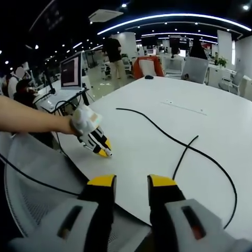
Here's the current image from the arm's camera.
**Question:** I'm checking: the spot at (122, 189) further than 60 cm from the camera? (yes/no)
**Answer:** no

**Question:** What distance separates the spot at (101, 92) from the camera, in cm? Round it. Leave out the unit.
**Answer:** 359

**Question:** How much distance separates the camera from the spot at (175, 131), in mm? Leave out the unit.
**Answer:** 434

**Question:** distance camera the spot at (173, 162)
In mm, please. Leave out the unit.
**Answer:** 324

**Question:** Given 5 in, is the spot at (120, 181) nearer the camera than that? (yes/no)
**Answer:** no

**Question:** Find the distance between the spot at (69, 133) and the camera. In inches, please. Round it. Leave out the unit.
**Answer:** 12

